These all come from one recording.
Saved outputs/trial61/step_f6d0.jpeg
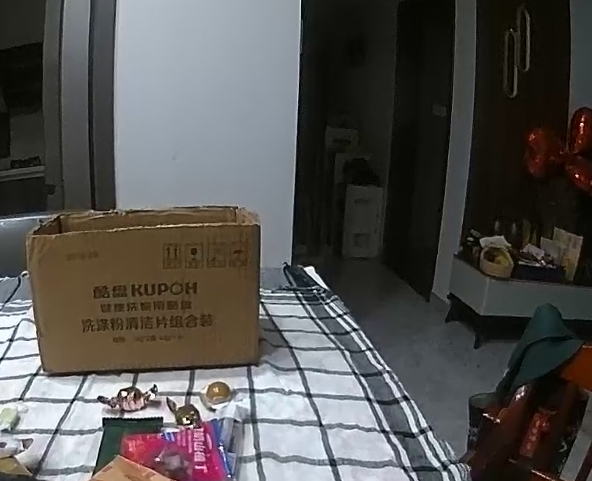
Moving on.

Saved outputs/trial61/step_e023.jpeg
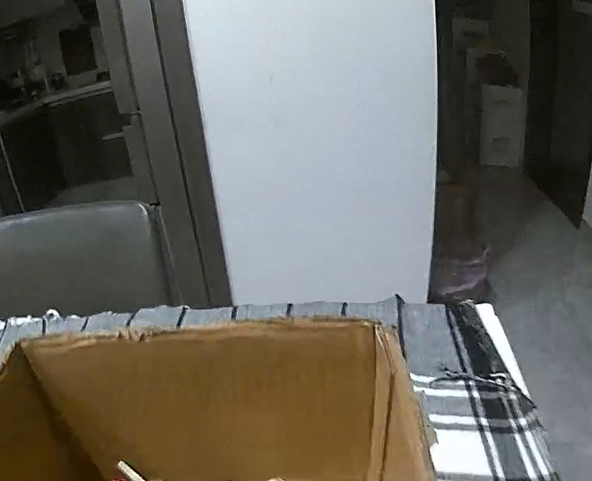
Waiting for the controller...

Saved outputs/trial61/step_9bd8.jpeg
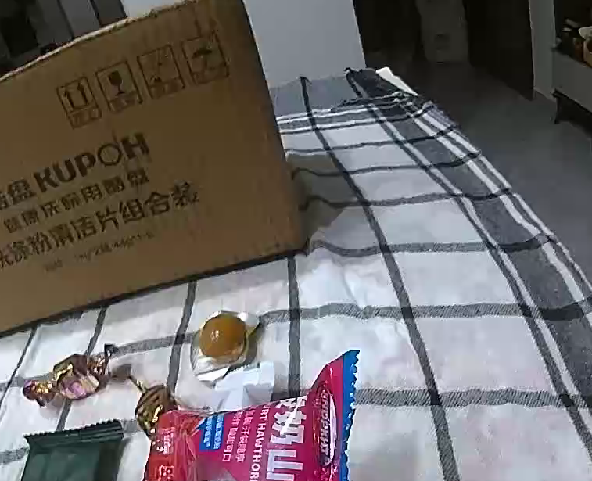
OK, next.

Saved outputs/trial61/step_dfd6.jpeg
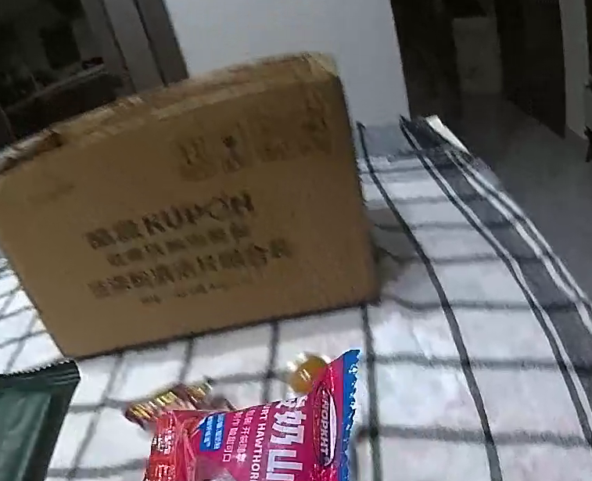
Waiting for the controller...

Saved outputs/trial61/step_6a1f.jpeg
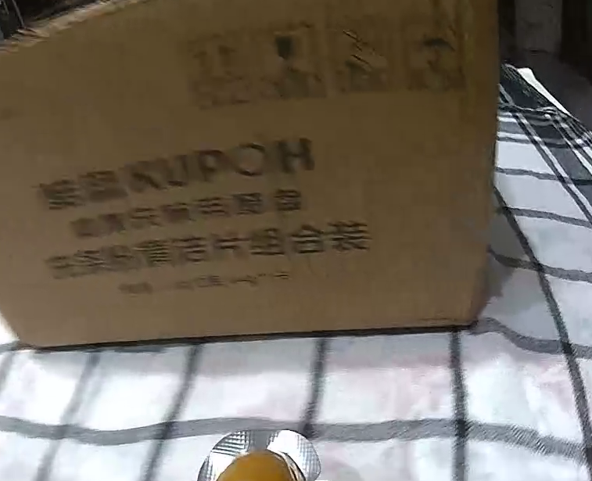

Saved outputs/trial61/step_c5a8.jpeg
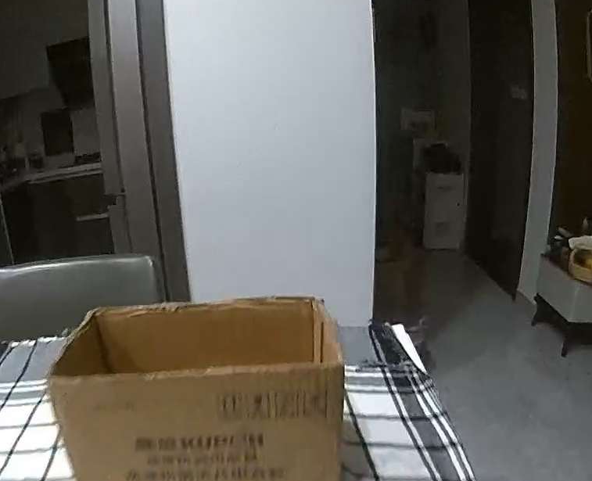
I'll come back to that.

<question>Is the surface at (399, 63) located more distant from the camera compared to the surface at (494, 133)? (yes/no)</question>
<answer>Yes.</answer>
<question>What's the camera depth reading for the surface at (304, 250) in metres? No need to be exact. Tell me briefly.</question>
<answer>About 1.5 metres.</answer>
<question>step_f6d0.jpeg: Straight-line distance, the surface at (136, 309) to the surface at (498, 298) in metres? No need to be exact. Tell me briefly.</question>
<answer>Estimated: 2.2 metres.</answer>
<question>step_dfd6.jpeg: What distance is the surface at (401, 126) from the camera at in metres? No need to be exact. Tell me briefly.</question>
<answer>Depth: 0.6 metres.</answer>
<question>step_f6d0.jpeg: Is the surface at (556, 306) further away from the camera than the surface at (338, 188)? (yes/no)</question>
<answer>No.</answer>
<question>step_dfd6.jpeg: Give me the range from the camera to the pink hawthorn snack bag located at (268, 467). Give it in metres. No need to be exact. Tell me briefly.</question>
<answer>Around 0.1 metres.</answer>
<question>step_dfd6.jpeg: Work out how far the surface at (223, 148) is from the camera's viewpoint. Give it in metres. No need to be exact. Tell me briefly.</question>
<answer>Estimated at 0.3 metres.</answer>
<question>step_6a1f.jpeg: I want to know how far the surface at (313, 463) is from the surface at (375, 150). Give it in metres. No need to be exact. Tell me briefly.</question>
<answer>Somewhere around 0.1 metres.</answer>
